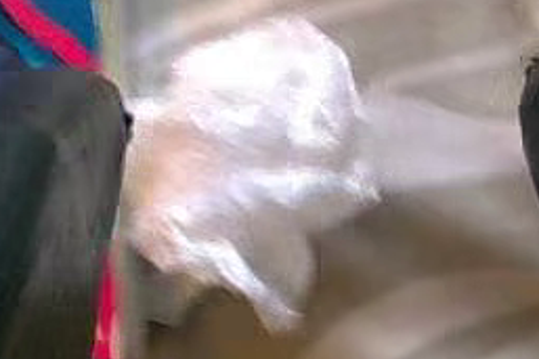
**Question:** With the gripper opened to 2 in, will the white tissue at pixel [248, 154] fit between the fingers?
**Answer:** Yes

